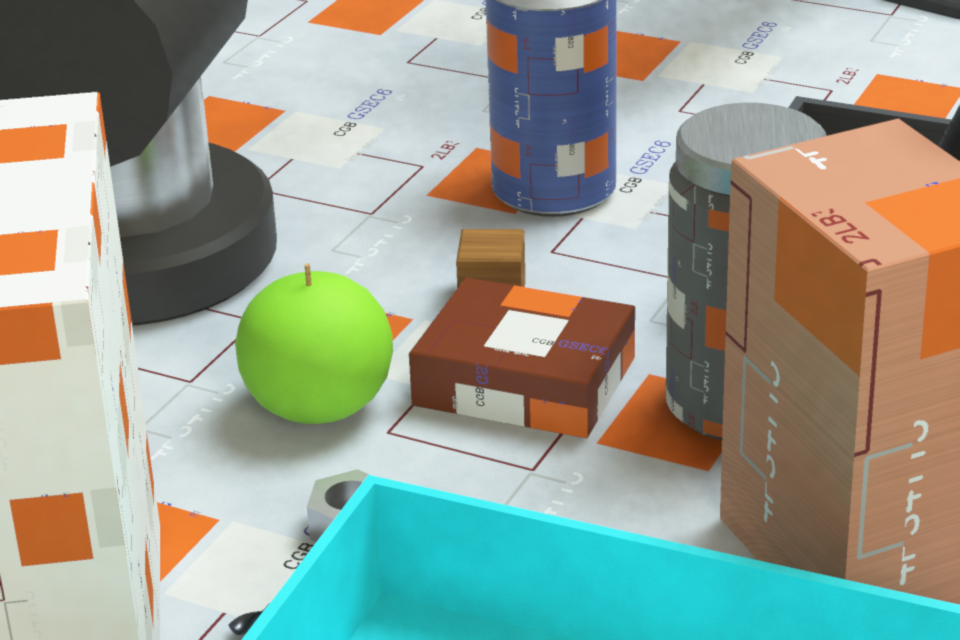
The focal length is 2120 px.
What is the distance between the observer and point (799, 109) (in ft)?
3.689

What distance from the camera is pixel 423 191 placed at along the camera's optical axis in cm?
113.3

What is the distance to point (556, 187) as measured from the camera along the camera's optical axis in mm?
1091

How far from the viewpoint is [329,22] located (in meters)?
1.328

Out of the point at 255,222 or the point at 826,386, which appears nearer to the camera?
the point at 826,386

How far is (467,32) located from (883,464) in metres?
0.607

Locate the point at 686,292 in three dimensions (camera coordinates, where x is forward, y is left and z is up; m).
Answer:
(0.894, -0.087, 0.012)

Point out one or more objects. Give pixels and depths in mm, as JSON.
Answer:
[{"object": "box", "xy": [523, 357], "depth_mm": 935}]

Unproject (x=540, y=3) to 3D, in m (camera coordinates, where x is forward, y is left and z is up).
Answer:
(1.040, -0.030, 0.155)

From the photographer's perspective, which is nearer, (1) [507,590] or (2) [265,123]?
(1) [507,590]

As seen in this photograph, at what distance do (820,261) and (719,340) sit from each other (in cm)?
15.1

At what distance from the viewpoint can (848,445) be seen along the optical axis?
0.760 m

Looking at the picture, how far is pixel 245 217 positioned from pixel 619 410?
0.219m

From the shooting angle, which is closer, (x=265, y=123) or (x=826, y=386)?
(x=826, y=386)

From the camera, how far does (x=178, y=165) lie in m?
1.024

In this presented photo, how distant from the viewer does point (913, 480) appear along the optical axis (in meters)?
0.777

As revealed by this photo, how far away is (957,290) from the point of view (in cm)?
74.0

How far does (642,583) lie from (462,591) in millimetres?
77
